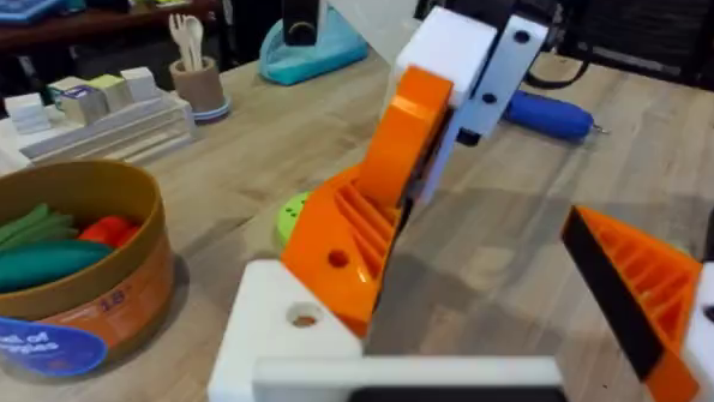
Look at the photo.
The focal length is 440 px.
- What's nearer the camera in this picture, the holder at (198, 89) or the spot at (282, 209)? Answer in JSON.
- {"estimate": "spot at (282, 209)"}
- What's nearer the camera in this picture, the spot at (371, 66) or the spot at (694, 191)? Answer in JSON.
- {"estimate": "spot at (694, 191)"}
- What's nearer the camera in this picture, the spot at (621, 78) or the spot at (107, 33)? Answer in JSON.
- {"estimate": "spot at (621, 78)"}
